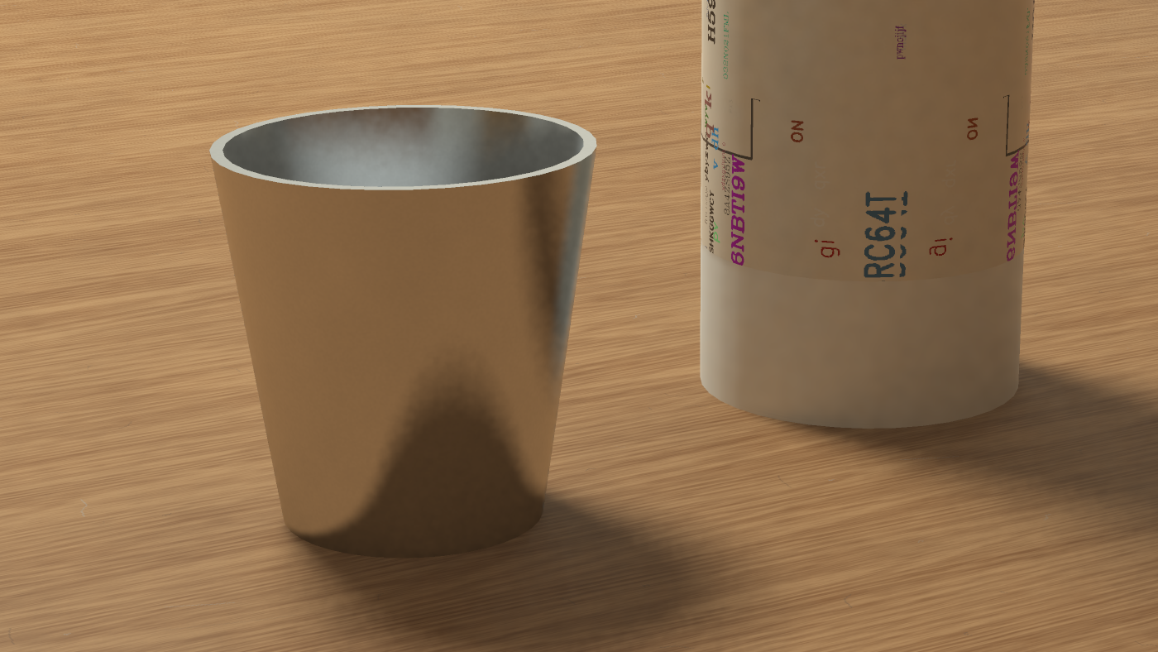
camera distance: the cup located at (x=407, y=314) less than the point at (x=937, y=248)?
Yes.
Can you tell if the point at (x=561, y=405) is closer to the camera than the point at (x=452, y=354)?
No.
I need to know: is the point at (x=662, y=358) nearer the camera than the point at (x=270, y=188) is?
No.
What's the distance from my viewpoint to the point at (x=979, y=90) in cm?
69 centimetres.
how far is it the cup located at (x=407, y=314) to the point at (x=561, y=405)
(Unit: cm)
14 centimetres.
